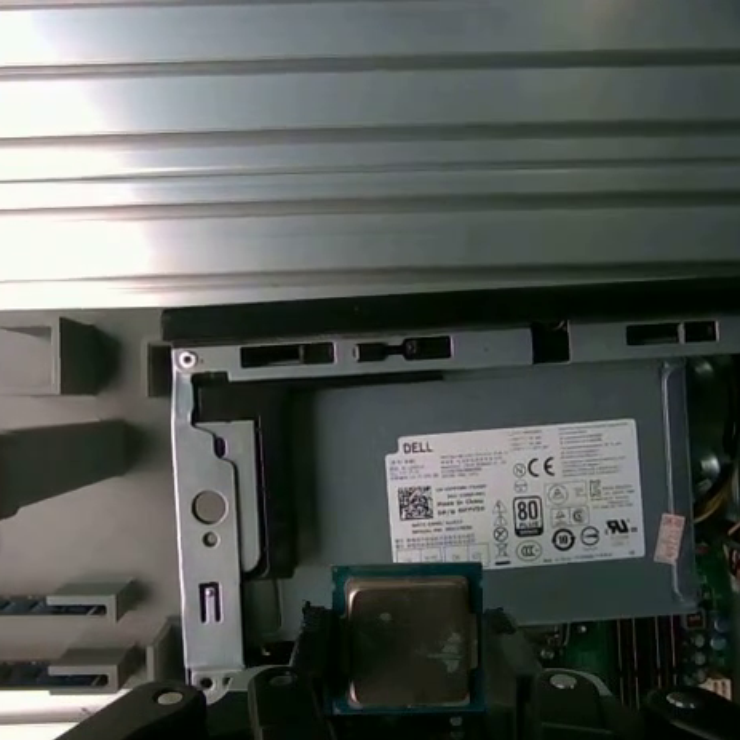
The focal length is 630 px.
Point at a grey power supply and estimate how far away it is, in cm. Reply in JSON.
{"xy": [491, 464], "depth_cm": 19.2}
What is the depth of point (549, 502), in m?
0.19
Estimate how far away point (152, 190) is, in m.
0.35
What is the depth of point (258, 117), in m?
0.35
